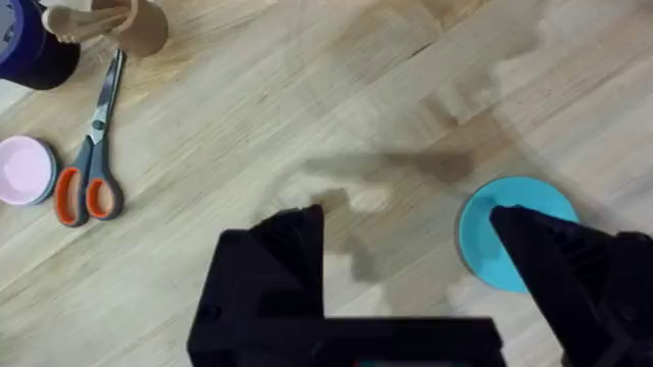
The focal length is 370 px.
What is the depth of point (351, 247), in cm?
39.6
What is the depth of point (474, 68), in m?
0.389
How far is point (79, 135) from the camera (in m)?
0.438
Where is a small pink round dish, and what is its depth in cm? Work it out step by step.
Location: (28, 166)
Edges: (28, 137), (28, 204)
Apparent size = 204 - 137 = 67 px
Real size ≈ 7.8 cm
Depth = focal length * real size / apparent size = 370 * 7.8 / 67 = 43.1 cm
